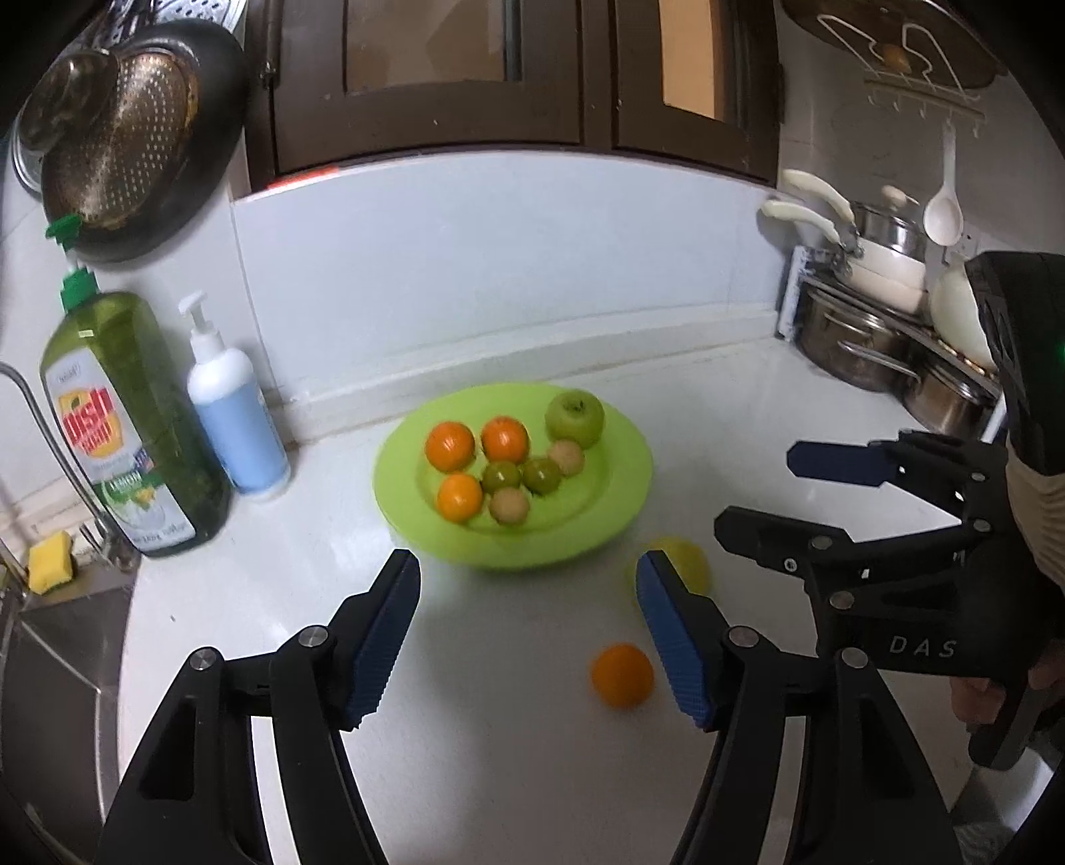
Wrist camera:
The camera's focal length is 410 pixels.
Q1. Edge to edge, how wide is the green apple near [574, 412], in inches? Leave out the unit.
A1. 1.9

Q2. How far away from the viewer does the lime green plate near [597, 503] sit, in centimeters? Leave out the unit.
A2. 29.1

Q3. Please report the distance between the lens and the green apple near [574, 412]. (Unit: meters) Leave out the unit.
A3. 0.322

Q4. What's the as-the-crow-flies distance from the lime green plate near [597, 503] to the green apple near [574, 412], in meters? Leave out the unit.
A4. 0.076

